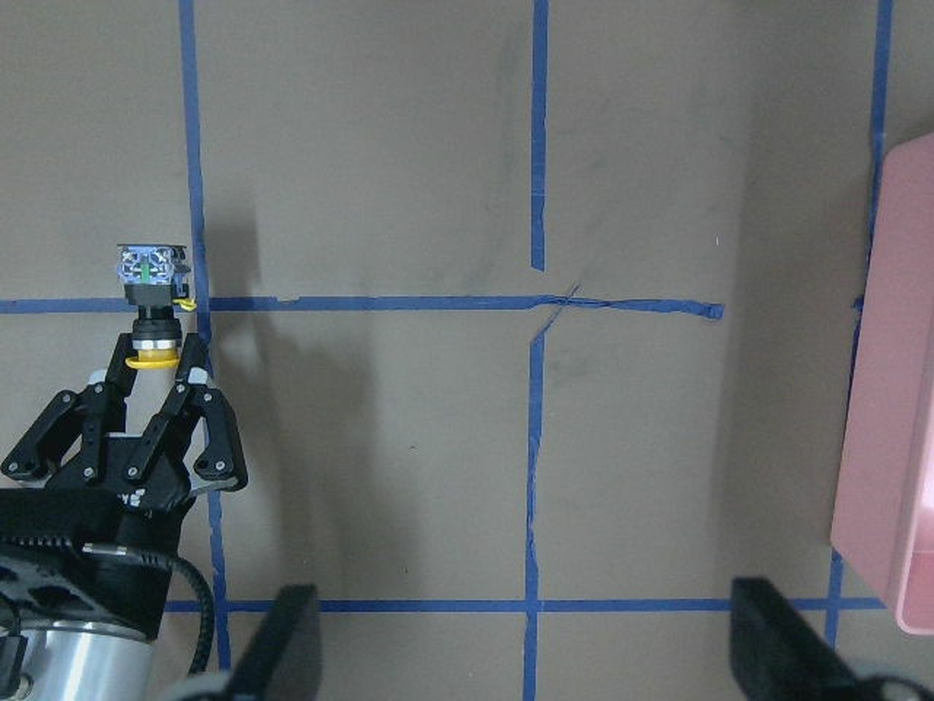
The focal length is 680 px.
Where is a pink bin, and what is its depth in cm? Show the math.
Location: (883, 514)
Opposite edges: (882, 181), (882, 599)
Size in pixels = 599 - 181 = 418 px
Physical size ≈ 28.0 cm
Distance from the camera = focal length * physical size / size in pixels = 680 * 28.0 / 418 = 45.6 cm
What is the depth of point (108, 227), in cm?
47.8
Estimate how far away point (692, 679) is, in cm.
53.3
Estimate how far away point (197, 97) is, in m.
0.463
